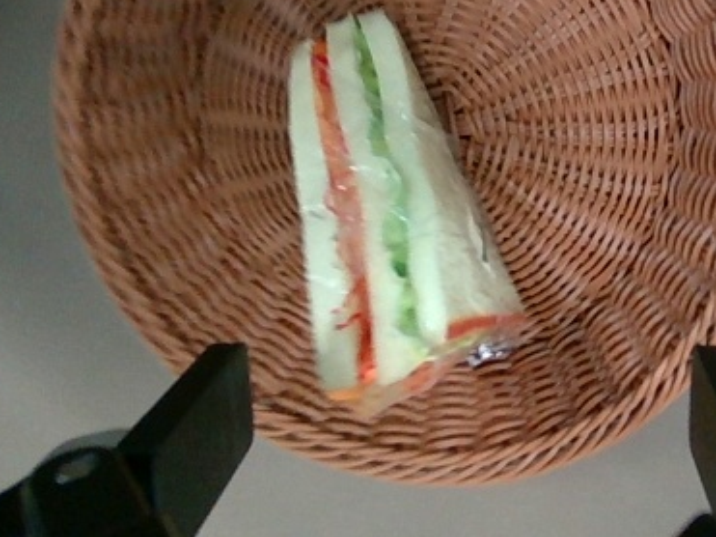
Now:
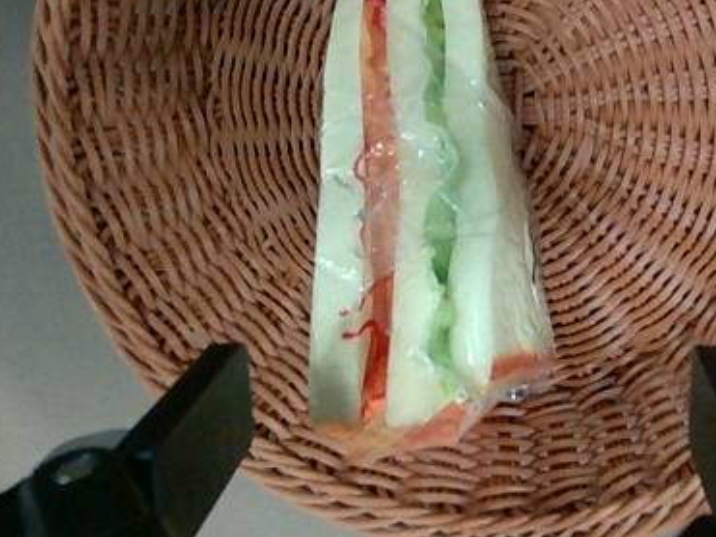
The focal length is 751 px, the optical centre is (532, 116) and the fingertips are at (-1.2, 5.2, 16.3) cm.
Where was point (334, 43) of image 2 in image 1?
[294, 103]
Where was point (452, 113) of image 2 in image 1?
[392, 144]
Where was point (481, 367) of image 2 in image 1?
[439, 331]
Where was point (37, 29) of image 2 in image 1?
[56, 80]
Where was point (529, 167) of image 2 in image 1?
[472, 168]
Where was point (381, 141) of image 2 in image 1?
[341, 177]
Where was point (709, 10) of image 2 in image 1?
[589, 17]
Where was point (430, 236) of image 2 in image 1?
[387, 243]
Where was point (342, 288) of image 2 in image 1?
[330, 294]
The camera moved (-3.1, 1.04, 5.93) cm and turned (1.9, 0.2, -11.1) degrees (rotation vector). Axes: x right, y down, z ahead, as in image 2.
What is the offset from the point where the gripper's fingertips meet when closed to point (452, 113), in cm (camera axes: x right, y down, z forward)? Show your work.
Match in image 1: (392, 144)
Lens distortion: small
Without the rotation = (392, 144) rotated by (-1.9, -0.2, 11.1) degrees = (384, 141)
Disparity in x = 384 - 452 = -68 px
Pixels from centre = 384 - 532 = -148 px
Depth = (focal length * move right - pixels from centre * move ahead) / disparity = (751 * (-3.1) - (-148) * 5.93) / (-68) = (-2328.1 - (-877.64)) / (-68) = -1450.46 / (-68) = 21.3 cm
Right of the camera = (x - centre x) * depth / focal length = (452 - 532) * 21.3 / 751 = -2.3 cm
Down from the camera = (y - centre y) * depth / focal length = (113 - 116) * 21.3 / 751 = -0.1 cm
From the fingertips = (right, down, depth) - fingertips = (-2.3, -0.1, 21.3) - (-1.2, 5.2, 16.3) = (-1.1, -5.3, 5.0) cm
Between the fingers? no
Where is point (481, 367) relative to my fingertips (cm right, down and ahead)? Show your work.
Match in image 1: (439, 331)
Lens distortion: small
Without the rotation = (439, 331) rotated by (-1.9, -0.2, 11.1) degrees = (393, 336)
Disparity in x = 393 - 481 = -88 px
Pixels from centre = 393 - 532 = -139 px
Depth = (focal length * move right - pixels from centre * move ahead) / disparity = (751 * (-3.1) - (-139) * 5.93) / (-88) = (-2328.1 - (-824.27)) / (-88) = -1503.83 / (-88) = 17.1 cm
Right of the camera = (x - centre x) * depth / focal length = (481 - 532) * 17.1 / 751 = -1.2 cm
Down from the camera = (y - centre y) * depth / focal length = (367 - 116) * 17.1 / 751 = 5.7 cm
From the fingertips = (right, down, depth) - fingertips = (-1.2, 5.7, 17.1) - (-1.2, 5.2, 16.3) = (0.0, 0.5, 0.8) cm
Between the fingers? maybe
